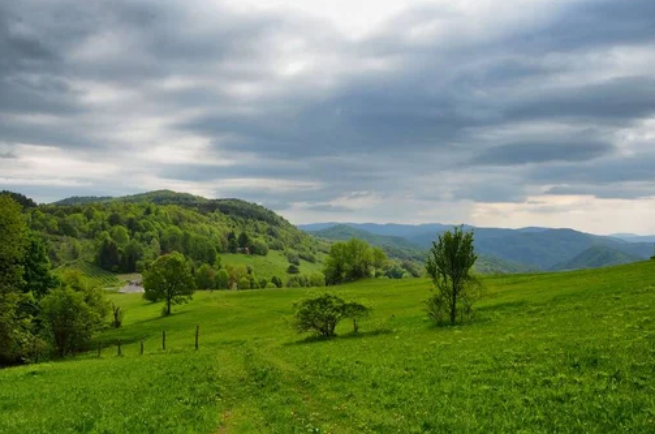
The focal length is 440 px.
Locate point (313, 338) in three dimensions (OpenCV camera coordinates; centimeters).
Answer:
(-149, 1309, 4666)

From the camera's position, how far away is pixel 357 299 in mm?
48728

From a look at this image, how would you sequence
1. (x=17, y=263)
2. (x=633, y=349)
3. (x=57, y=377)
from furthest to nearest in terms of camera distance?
1. (x=17, y=263)
2. (x=57, y=377)
3. (x=633, y=349)

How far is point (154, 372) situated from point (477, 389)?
2247 centimetres

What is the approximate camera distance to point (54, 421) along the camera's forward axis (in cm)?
1818

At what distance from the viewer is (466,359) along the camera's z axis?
24050 millimetres

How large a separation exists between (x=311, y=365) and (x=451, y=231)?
72.2 ft

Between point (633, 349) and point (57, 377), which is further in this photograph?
point (57, 377)

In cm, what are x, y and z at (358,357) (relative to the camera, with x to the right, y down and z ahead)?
(213, 946, 2896)

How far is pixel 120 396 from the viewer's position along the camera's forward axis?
74.0ft

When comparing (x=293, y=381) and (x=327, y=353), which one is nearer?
(x=293, y=381)

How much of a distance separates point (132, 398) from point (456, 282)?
31585 millimetres

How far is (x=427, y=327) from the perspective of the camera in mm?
42975

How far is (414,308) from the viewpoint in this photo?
6336 centimetres

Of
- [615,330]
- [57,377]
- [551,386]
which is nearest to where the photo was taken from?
[551,386]

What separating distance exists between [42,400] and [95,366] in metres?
15.3

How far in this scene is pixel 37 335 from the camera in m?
60.2

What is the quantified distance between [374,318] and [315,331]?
12.2m

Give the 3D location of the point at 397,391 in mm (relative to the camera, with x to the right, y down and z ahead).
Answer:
(3104, 7674, 18871)

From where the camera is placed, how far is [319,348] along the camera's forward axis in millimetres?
36347

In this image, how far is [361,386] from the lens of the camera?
20.5 metres

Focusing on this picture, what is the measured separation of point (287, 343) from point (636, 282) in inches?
1591

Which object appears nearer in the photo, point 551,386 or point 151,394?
point 551,386
